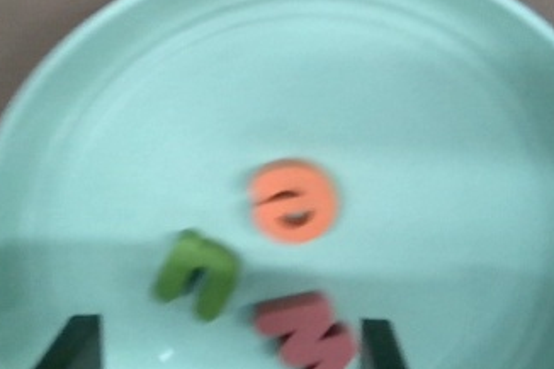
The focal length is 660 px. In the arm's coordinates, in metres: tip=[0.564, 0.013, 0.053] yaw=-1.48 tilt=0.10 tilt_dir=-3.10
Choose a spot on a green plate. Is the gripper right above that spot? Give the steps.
Green plate: at (495, 228)
Spot straight below the gripper: (242, 272)
Gap right in the picture ~ 0.078 m
Gap up in the picture ~ 0.013 m
Picture right, in the arm's axes = (cos(yaw), sin(yaw)) = (cos(-1.48), sin(-1.48)) = (0.091, -0.996)
Picture up, in the arm's axes = (-sin(yaw), cos(yaw)) = (0.996, 0.091)
Move = gap right * picture right + gap up * picture up = 0.078 * (0.091, -0.996) + 0.013 * (0.996, 0.091) = (0.020, -0.077) m
New position = tip + move = (0.564, 0.013) + (0.020, -0.077) = (0.584, -0.064) m
Distance to move = sqrt(0.020**2 + (-0.077)**2) = 0.080 m
Lined up (within 0.02 m)? 0.080 >= 0.02, so no
